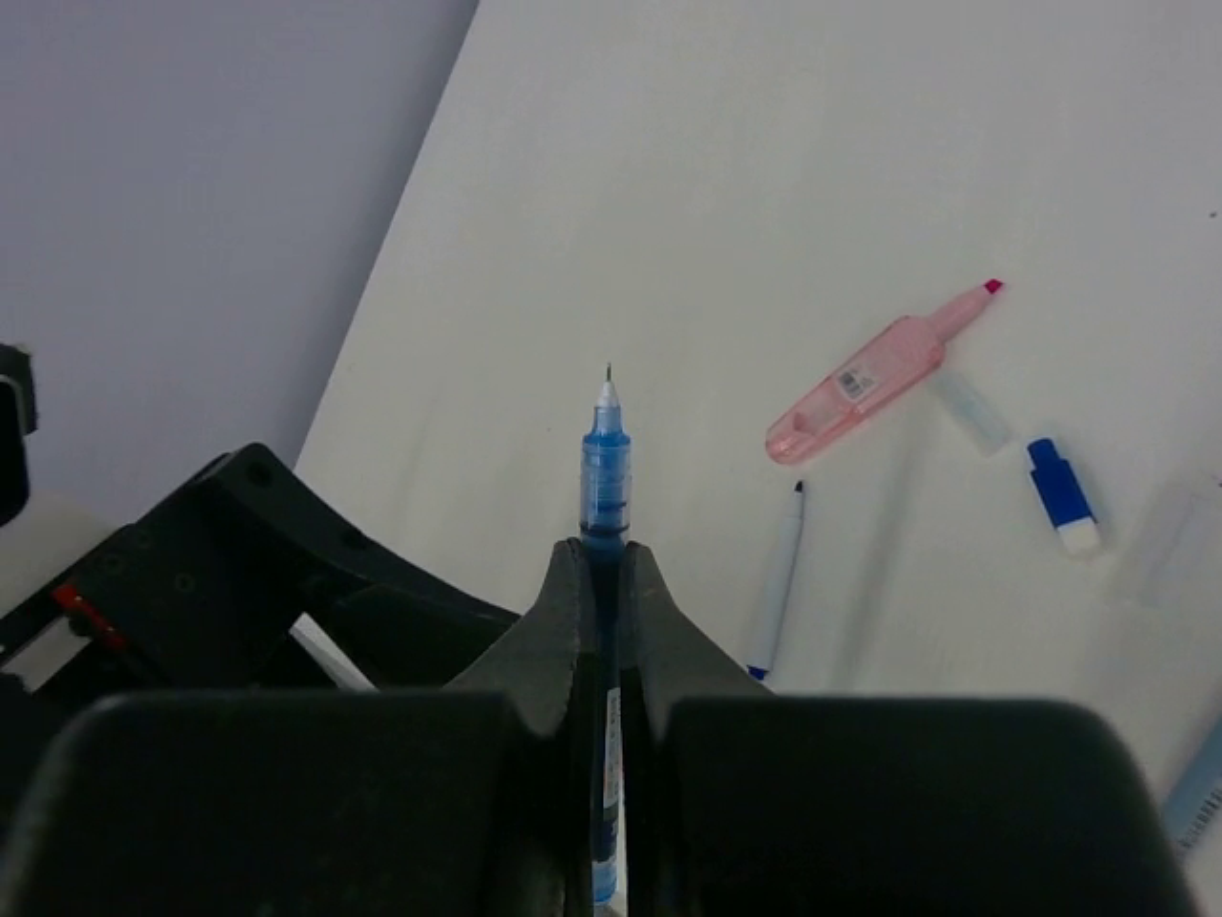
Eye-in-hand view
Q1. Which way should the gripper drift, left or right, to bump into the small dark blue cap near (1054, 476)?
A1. right

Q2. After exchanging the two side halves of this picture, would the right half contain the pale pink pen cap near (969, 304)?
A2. no

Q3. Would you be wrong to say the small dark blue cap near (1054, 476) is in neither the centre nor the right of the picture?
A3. yes

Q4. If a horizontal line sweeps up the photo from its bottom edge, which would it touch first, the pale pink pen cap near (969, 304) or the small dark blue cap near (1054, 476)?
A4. the small dark blue cap

